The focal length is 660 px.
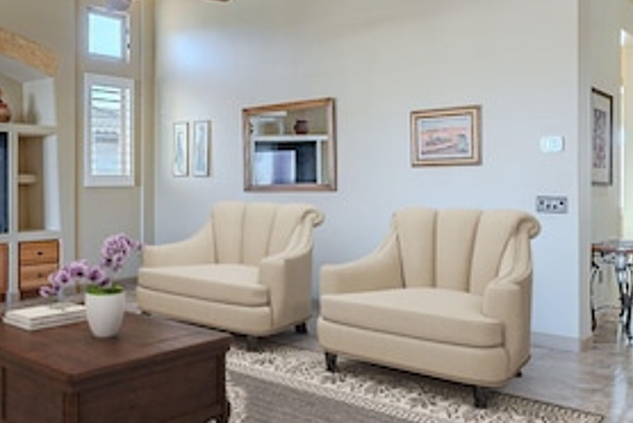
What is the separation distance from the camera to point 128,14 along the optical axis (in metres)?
6.88

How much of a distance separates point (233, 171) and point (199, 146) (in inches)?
21.5

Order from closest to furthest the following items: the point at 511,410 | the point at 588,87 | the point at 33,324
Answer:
1. the point at 33,324
2. the point at 511,410
3. the point at 588,87

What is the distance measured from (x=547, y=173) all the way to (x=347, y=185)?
164 cm

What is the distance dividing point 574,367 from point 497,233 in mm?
969

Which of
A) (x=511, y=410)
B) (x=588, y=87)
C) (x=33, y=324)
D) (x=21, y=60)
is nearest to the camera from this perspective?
(x=33, y=324)

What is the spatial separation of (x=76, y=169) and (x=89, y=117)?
59 centimetres

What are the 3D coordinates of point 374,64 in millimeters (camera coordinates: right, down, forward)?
(448, -1223, 5498)

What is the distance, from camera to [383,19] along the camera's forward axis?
17.9 ft

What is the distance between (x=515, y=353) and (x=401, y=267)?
1022 millimetres

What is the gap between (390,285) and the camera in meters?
4.31

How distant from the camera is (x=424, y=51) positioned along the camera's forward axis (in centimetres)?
522

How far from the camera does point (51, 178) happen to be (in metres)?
6.18

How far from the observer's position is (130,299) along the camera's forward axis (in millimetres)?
6200

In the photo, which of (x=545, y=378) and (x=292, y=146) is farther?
(x=292, y=146)

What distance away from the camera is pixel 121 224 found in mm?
6815

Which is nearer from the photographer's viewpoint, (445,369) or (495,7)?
(445,369)

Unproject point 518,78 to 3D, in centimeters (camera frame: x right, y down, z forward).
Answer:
(137, -94, 479)

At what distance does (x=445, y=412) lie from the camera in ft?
11.1

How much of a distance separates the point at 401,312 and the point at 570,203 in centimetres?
167

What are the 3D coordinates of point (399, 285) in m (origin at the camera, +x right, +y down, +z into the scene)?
(0.50, 0.47, 4.36)

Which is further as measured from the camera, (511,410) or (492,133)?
(492,133)

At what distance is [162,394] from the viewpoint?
2.55m
